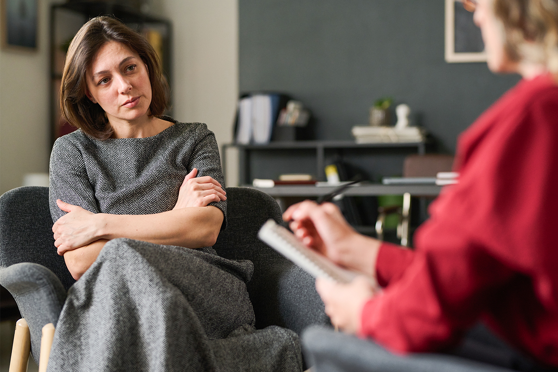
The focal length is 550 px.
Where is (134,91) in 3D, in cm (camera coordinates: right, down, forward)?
(-42, -27, 160)

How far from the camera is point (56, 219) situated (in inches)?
58.3

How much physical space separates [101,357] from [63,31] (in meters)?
3.89

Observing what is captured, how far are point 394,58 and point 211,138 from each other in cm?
295

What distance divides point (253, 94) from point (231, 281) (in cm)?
315

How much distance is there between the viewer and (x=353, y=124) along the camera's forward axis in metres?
4.40

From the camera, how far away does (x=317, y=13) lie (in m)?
4.41

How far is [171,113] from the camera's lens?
5035 mm

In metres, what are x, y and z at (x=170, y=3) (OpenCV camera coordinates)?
(-1.00, -1.69, 5.11)

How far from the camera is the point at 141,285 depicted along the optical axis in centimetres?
114

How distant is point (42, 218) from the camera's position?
154 centimetres

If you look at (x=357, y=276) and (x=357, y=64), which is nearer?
(x=357, y=276)

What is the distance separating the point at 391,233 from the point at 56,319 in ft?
11.0

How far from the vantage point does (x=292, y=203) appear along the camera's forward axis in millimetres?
3557

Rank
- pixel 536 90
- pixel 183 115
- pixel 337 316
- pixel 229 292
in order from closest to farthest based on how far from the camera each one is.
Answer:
pixel 536 90, pixel 337 316, pixel 229 292, pixel 183 115

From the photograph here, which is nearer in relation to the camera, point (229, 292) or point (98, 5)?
point (229, 292)

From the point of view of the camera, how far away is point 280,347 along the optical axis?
1.29 meters

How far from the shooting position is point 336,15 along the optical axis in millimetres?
4367

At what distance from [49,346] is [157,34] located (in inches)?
156

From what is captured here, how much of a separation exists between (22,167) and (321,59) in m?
2.43

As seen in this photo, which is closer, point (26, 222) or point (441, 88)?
point (26, 222)

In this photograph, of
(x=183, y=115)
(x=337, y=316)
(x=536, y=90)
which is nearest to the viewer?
(x=536, y=90)

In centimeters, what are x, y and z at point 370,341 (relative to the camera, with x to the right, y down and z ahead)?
(11, 19, 68)
